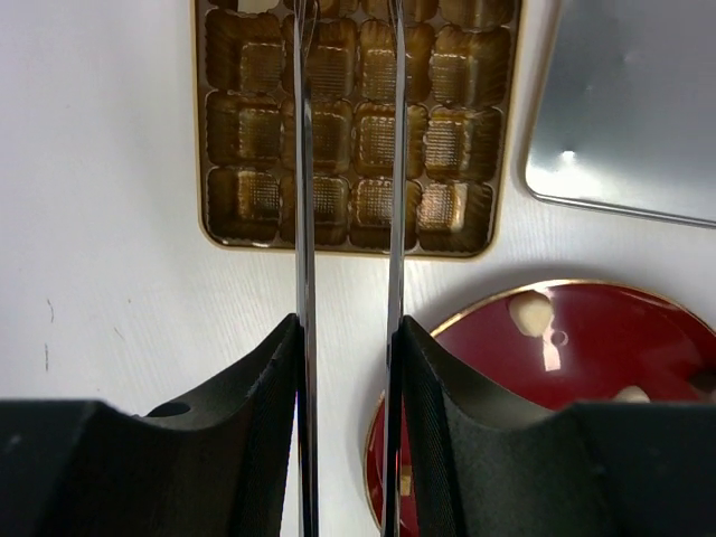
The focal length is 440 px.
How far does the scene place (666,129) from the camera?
0.990ft

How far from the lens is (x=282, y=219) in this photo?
0.303m

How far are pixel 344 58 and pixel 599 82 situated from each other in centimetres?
17.3

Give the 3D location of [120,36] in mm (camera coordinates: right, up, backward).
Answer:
(-159, 156, -289)

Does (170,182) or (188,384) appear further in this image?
(188,384)

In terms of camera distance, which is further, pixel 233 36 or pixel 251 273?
pixel 251 273

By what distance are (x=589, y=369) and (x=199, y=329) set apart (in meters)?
0.307

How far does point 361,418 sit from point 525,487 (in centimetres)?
33.0

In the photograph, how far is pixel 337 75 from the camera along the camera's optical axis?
282 mm

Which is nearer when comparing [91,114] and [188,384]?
[91,114]

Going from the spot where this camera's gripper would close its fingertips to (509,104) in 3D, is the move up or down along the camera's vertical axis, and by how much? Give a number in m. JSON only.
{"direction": "up", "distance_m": 0.112}

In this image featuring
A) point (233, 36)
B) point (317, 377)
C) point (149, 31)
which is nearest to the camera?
point (233, 36)

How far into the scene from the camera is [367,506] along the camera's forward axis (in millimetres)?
382

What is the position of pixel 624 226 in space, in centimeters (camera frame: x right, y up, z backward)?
(19.5, 3.2, -31.9)

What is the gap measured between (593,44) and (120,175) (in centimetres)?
33.8

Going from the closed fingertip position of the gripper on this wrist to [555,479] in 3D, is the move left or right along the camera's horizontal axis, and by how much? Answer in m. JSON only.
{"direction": "right", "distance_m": 0.021}

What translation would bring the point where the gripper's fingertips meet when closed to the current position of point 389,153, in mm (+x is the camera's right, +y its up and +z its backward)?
(24, 96, -144)

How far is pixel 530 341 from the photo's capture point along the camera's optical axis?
0.338 metres

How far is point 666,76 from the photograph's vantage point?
11.55 inches

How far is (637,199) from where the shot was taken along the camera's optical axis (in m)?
0.314

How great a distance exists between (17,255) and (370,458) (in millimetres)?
312

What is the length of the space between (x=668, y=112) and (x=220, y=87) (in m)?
0.298

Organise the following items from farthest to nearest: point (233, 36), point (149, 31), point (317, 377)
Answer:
point (317, 377)
point (149, 31)
point (233, 36)

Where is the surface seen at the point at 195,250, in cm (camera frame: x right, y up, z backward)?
(-12.2, 1.5, -32.5)

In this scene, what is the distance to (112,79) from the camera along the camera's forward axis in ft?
0.971

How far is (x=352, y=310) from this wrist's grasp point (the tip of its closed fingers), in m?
0.188

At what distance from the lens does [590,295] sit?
0.325m
